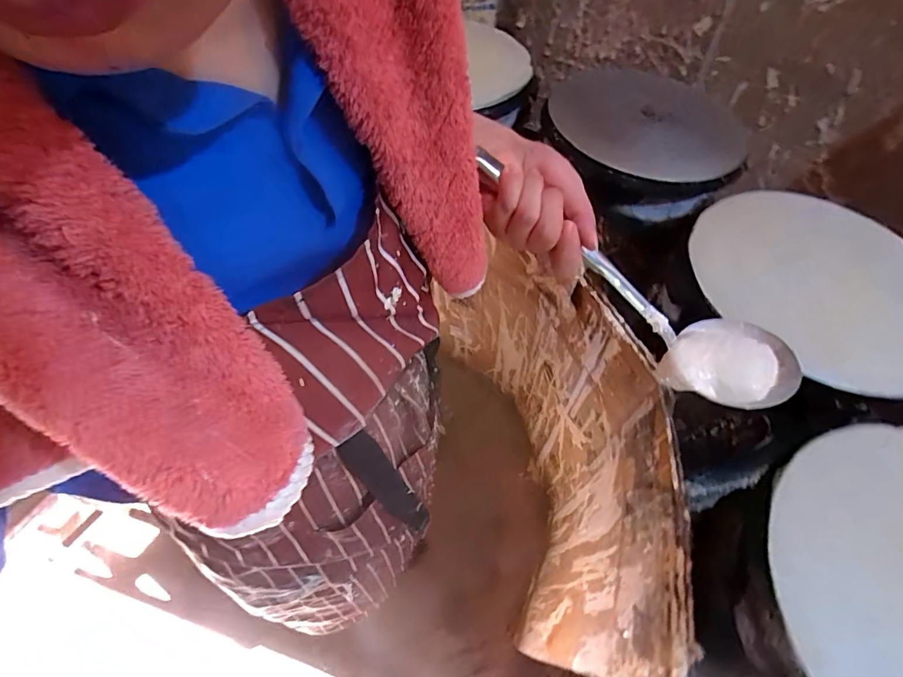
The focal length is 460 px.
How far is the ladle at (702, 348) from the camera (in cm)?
38.1
